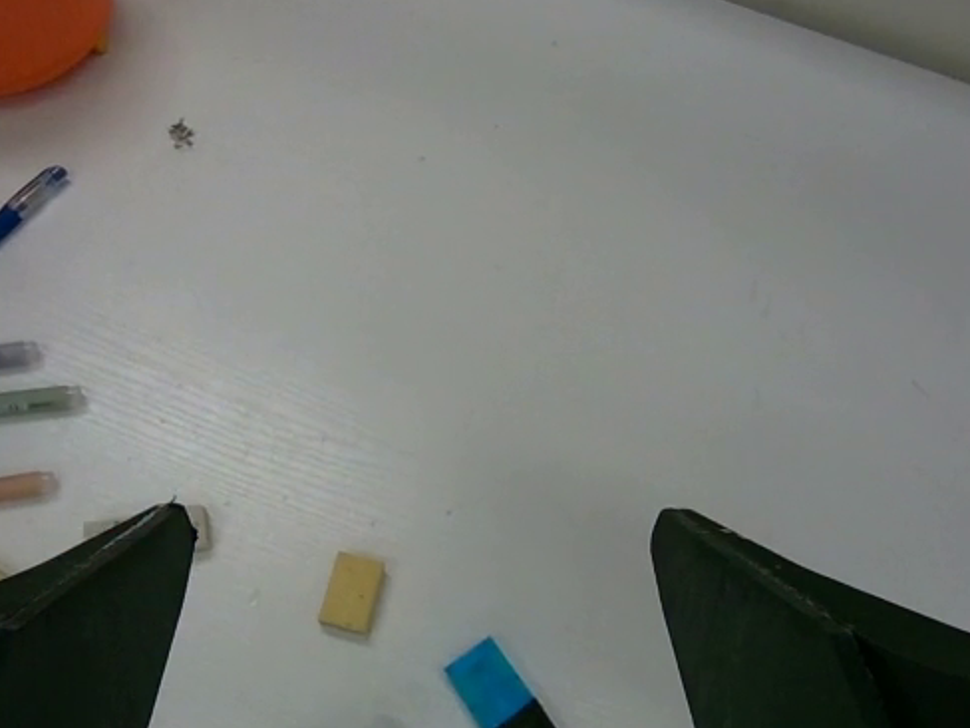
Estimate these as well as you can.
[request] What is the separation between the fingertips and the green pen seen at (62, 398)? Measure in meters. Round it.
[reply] The fingertips are 0.29 meters from the green pen seen at (62, 398).
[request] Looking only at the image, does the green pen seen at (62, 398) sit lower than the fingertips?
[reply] No.
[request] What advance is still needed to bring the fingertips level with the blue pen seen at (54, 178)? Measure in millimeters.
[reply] 297 millimeters or so.
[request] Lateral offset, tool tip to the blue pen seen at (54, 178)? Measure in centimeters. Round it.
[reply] Looks like 20 centimeters left.
